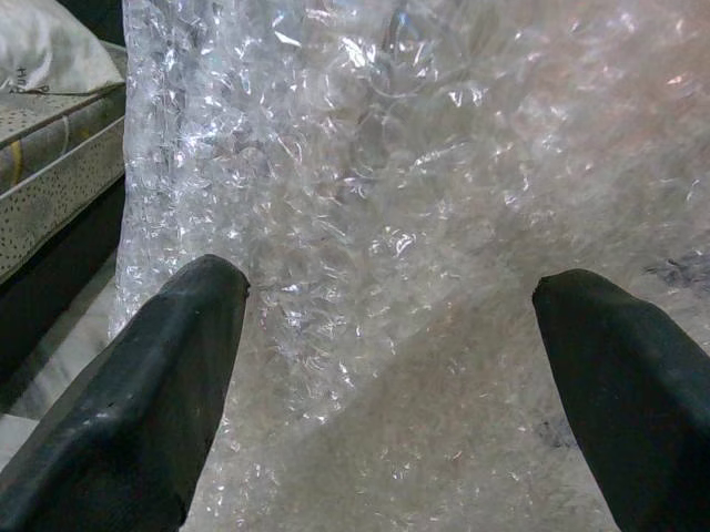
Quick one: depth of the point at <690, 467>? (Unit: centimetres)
6.6 cm
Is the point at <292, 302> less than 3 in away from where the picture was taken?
No
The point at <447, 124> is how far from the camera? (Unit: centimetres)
8.8 cm
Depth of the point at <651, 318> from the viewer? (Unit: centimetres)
7.2 cm
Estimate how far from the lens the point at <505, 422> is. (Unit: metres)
0.119 m
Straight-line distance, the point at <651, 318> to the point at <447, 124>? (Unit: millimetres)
49 mm
